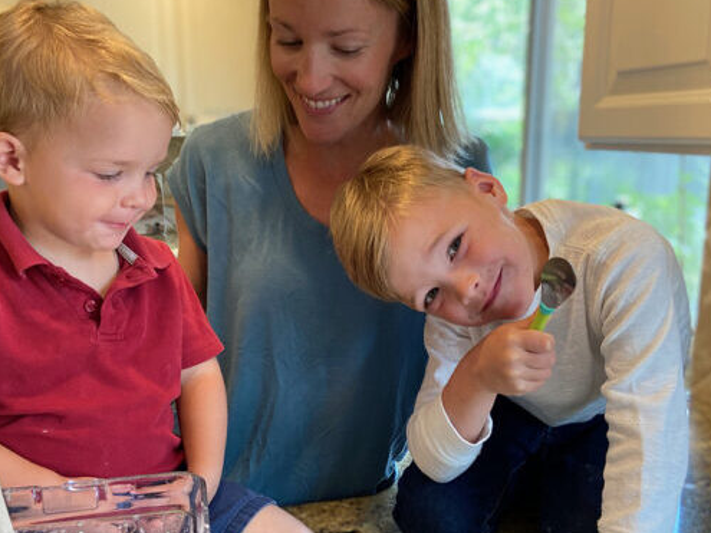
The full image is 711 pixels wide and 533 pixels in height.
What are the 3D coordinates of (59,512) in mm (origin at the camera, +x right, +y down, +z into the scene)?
(-235, 195, 528)

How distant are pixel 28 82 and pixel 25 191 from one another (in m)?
0.11

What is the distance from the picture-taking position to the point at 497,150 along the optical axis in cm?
261

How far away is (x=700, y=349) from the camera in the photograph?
4.25ft

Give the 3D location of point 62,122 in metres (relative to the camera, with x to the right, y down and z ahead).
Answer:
(-0.26, -0.13, 0.58)

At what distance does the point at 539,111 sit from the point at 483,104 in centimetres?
27

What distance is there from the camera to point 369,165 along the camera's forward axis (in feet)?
2.64

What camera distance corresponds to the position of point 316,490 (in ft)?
3.27

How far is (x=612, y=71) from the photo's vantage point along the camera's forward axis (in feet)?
3.18

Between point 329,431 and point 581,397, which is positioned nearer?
point 581,397

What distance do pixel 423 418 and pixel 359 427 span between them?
0.79 feet

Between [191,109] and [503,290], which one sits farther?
[191,109]

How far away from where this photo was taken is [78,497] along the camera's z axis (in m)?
0.53

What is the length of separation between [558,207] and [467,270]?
0.18 metres

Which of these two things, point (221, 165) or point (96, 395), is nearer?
point (96, 395)

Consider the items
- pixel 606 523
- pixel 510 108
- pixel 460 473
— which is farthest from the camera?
pixel 510 108

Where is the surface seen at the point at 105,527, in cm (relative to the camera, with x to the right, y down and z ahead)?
(-21, 21, 55)

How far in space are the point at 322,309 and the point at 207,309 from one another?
19 centimetres

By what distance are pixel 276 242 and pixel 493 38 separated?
6.12 feet

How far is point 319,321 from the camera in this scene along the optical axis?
100 cm

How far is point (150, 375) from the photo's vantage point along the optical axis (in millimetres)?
705

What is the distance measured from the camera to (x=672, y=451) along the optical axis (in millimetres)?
679

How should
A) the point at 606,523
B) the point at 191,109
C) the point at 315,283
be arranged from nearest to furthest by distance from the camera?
the point at 606,523
the point at 315,283
the point at 191,109
